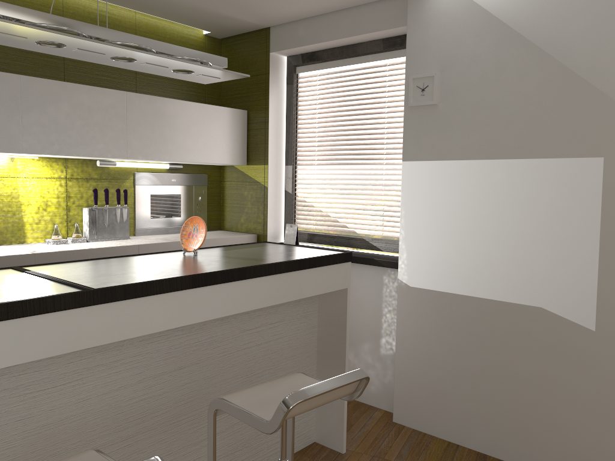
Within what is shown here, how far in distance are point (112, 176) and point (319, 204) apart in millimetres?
1509

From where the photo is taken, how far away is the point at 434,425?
10.5ft

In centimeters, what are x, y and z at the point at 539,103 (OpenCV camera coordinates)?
(118, -65, 271)

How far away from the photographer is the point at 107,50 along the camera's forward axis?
2007 millimetres

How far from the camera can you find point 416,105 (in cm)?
312

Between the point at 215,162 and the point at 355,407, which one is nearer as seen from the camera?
the point at 355,407

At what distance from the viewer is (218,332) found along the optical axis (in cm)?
248

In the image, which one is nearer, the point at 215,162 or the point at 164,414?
the point at 164,414

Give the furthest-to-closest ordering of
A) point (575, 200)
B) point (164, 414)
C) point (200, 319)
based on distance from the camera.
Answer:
point (575, 200) → point (164, 414) → point (200, 319)

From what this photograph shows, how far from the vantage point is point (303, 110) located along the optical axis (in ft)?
13.5

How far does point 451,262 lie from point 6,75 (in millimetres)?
2665

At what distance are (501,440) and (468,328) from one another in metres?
0.63

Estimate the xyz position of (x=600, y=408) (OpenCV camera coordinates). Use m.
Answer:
(1.43, 0.87, 2.60)

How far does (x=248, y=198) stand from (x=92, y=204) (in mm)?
1186

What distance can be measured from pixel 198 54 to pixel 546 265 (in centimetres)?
199

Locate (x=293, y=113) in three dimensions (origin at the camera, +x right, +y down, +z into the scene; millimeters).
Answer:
(-110, -908, 4142)

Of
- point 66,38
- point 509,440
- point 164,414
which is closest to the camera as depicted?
point 66,38

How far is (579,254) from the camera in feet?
8.61

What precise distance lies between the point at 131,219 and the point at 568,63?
296 centimetres

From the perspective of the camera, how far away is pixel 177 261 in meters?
2.45

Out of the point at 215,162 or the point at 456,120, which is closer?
the point at 456,120

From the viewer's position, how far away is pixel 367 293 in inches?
142

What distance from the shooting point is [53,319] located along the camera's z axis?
1679mm
